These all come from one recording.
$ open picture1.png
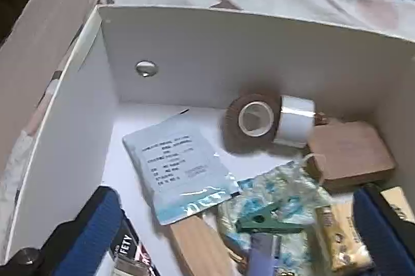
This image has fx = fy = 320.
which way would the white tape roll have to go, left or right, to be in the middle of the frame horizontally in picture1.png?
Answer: left
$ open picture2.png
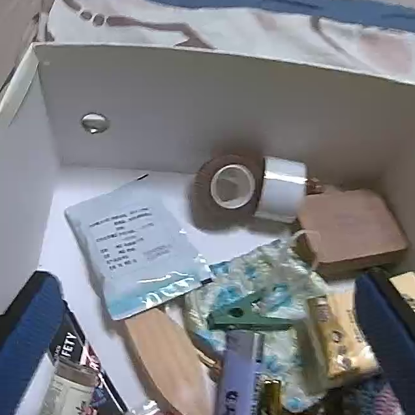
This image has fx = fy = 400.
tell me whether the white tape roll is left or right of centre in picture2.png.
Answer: right
